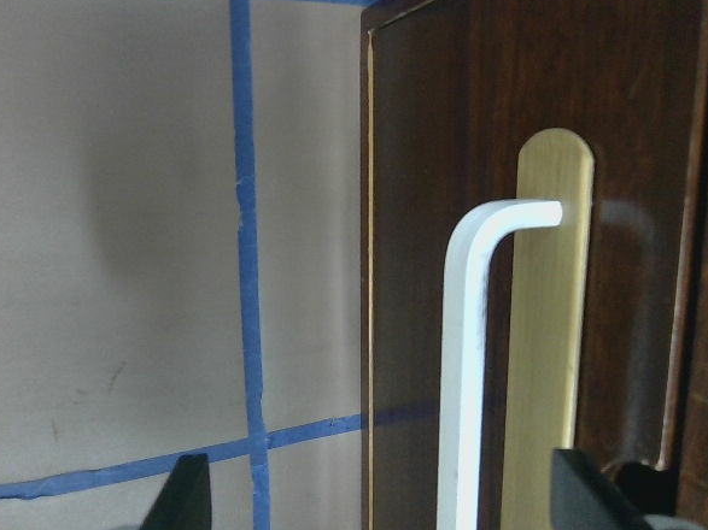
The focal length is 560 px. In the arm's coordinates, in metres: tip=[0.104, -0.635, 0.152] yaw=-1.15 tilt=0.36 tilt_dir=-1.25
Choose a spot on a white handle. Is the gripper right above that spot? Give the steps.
White handle: at (490, 222)
Where the gripper would land: (257, 331)
Error right in the picture ≈ 0.033 m
Error up in the picture ≈ 0.069 m
Picture right, in the arm's axes = (cos(yaw), sin(yaw)) = (cos(-1.15), sin(-1.15)) = (0.408, -0.913)
Picture up, in the arm's axes = (-sin(yaw), cos(yaw)) = (0.913, 0.408)
Move = error right * picture right + error up * picture up = 0.033 * (0.408, -0.913) + 0.069 * (0.913, 0.408) = (0.076, -0.002) m
New position = tip + move = (0.104, -0.635) + (0.076, -0.002) = (0.180, -0.637) m
Length of the move = sqrt(0.076^2 + (-0.002)^2) = 0.076 m
Lined up (within 0.02 m)? 0.076 >= 0.02, so no
